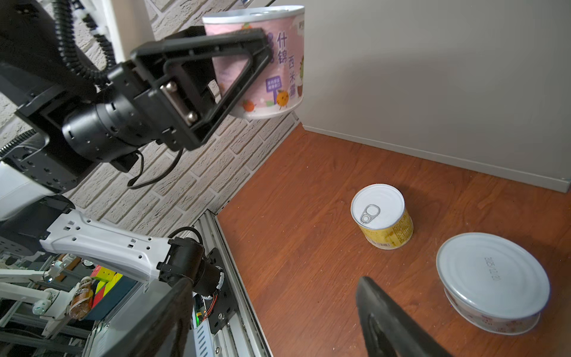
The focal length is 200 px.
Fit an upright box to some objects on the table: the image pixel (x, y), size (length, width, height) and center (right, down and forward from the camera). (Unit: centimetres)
1. yellow tin can: [379, 210]; [7.2, 7.0, 6.3]; [15.4, 5.9, 32.7] cm

